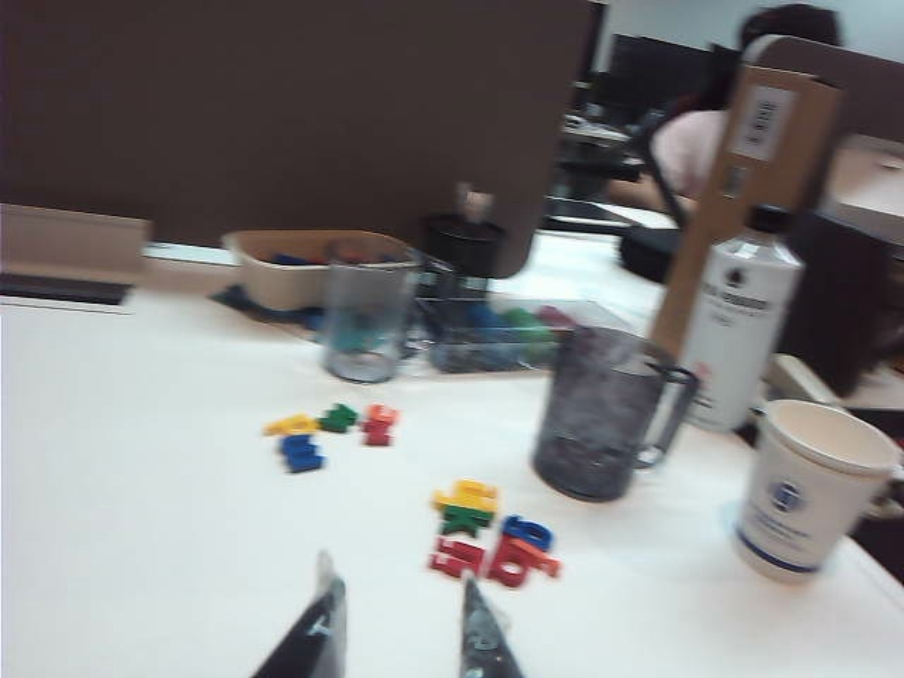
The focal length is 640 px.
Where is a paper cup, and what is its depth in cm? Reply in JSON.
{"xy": [824, 465], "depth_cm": 35.5}
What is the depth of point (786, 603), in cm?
37.4
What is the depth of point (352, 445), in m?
0.440
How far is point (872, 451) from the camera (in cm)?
38.5
